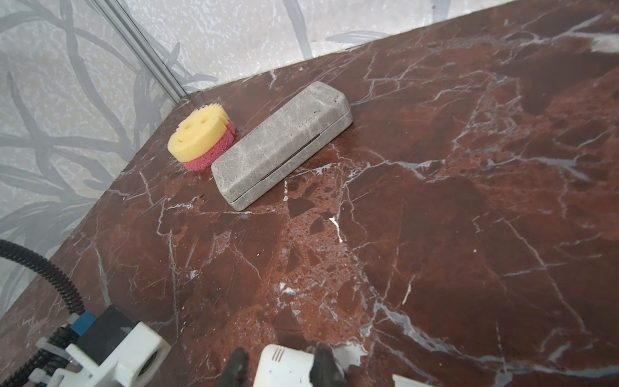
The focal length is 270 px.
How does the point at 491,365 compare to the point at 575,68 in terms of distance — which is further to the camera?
the point at 575,68

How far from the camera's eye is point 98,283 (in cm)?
32.2

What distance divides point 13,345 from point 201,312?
331 mm

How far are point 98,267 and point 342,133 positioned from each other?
36.9 cm

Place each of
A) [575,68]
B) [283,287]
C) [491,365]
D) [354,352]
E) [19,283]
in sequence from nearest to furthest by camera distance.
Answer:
[491,365], [354,352], [283,287], [575,68], [19,283]

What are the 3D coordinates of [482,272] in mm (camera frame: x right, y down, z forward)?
(102, 45, 174)

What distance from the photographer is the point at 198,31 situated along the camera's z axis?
54.1cm

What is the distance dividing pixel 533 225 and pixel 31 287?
0.64 m

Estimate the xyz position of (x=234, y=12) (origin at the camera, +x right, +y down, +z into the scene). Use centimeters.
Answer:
(-13.8, -30.3, 48.8)

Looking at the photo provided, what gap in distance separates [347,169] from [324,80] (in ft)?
0.59

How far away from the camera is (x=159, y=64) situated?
0.63 meters

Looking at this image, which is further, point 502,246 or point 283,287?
point 283,287

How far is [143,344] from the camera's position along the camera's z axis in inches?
6.21

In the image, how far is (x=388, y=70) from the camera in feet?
1.12

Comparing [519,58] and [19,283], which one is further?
[19,283]

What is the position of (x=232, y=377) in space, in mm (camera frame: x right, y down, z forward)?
(-22, 49, 72)

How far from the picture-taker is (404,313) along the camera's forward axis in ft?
0.57

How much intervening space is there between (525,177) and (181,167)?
0.41 metres

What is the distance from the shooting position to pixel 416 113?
0.28m

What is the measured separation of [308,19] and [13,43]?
0.53 m

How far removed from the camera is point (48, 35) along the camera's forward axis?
476mm

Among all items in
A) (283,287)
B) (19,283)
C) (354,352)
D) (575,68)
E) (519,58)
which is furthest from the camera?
(19,283)

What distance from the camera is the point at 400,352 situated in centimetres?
16.3
